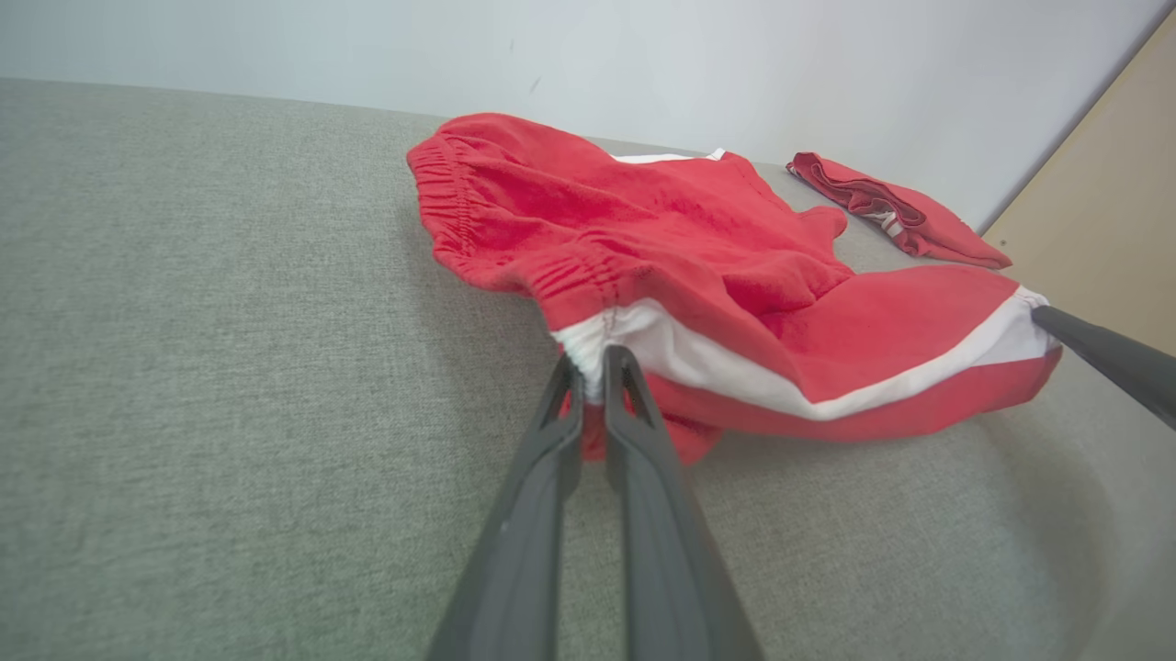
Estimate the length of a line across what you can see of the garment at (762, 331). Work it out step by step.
Real span ≈ 27.7 cm
Opposite edges: (414, 172), (957, 420)
Span in pixels = √((957 - 414)² + (420 - 172)²) = 597 px
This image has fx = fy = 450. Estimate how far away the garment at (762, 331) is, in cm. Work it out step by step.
Depth = focal length × real span / span in pixels = 450 × 27.7 / 597 = 20.9 cm
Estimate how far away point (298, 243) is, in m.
0.188
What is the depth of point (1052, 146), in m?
0.995
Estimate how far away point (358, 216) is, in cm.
21.2
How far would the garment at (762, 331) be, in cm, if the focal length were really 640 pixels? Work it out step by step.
Depth = focal length × real span / span in pixels = 640 × 27.7 / 597 = 29.7 cm
